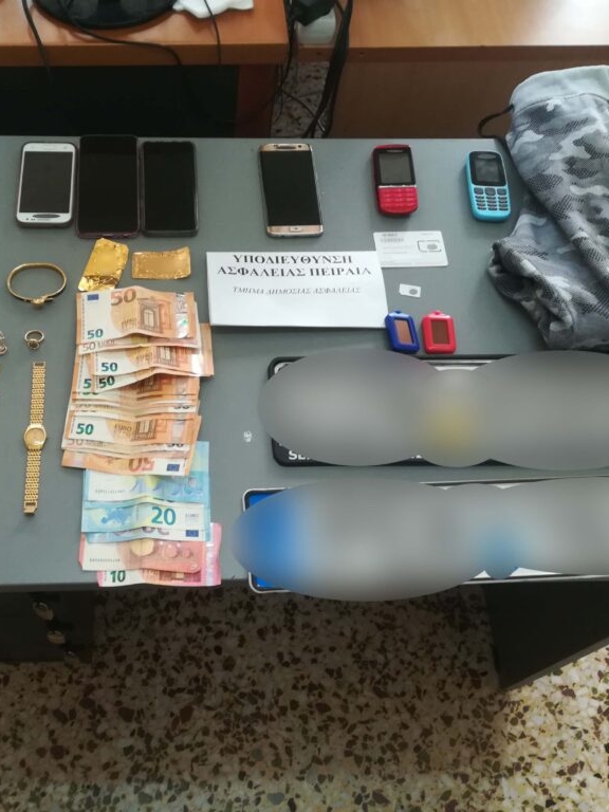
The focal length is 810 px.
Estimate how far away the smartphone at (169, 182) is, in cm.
105.4
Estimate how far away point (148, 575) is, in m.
0.824
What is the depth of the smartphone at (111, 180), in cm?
104.1
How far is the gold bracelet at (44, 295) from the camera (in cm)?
97.4
